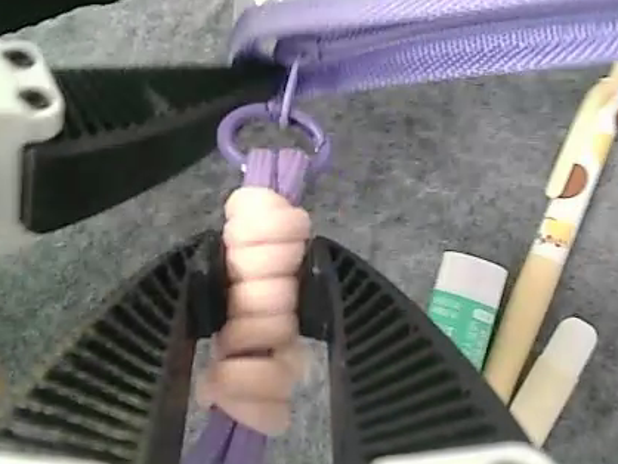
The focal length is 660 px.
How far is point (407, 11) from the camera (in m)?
0.151
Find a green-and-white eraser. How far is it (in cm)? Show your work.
Location: (469, 302)
Opposite edges: (429, 299), (494, 317)
Size in pixels = √((494 − 429)² + (317 − 299)²) = 67 px
Actual size ≈ 2.0 cm
Distance = focal length × actual size ÷ size in pixels = 660 × 2.0 ÷ 67 = 19.7 cm
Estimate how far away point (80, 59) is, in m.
0.264
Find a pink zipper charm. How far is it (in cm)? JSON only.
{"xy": [259, 302], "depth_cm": 12.5}
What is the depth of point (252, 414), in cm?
12.0
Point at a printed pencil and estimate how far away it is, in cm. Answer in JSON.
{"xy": [565, 220], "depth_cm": 21.5}
